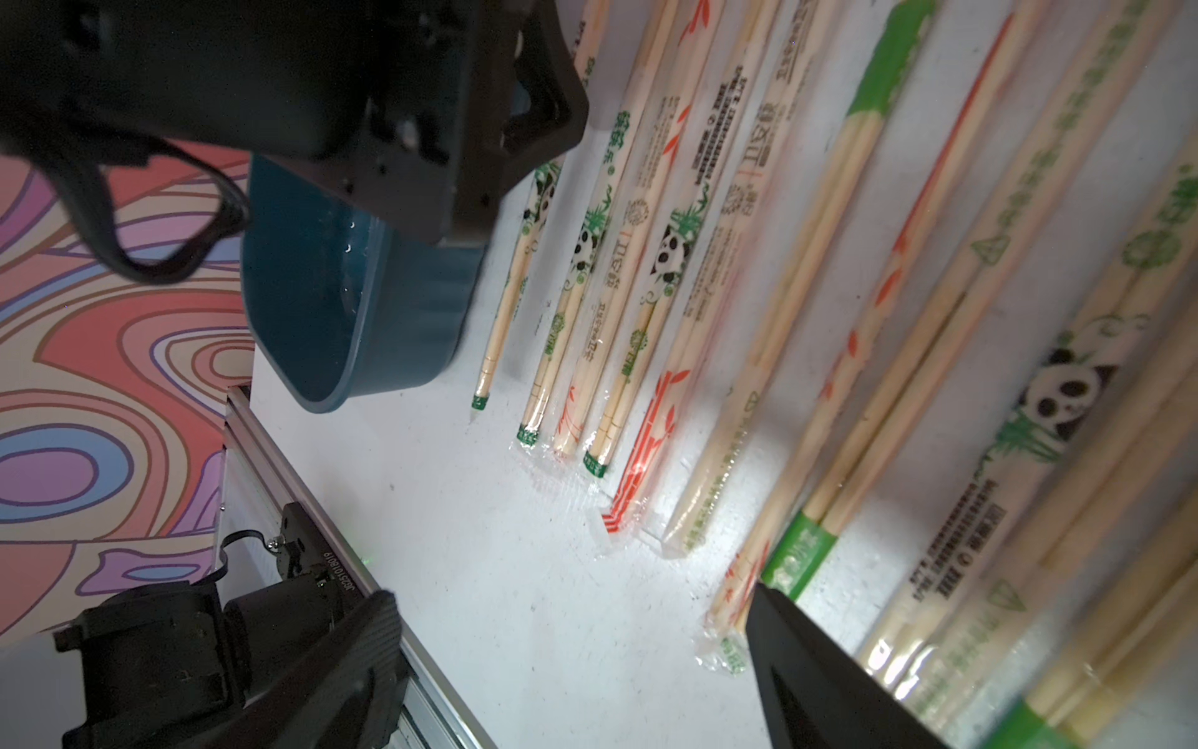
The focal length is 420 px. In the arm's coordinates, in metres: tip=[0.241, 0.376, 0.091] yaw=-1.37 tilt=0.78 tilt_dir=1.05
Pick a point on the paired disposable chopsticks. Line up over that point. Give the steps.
Paired disposable chopsticks: at (667, 253)
Where the gripper would land: (702, 527)
Offset right in the image: about -0.013 m
Offset up in the image: about 0.097 m
Image right, in the arm's axes = (cos(yaw), sin(yaw)) = (cos(-1.37), sin(-1.37)) = (0.199, -0.980)
Image up, in the arm's axes = (-sin(yaw), cos(yaw)) = (0.980, 0.199)
Move = offset right * image right + offset up * image up = -0.013 * (0.199, -0.980) + 0.097 * (0.980, 0.199) = (0.092, 0.032) m
New position = tip + move = (0.241, 0.376) + (0.092, 0.032) = (0.333, 0.408) m
Distance to move = sqrt(0.092^2 + 0.032^2) = 0.097 m
Lined up before moving (within 0.02 m)? 0.097 >= 0.02, so no
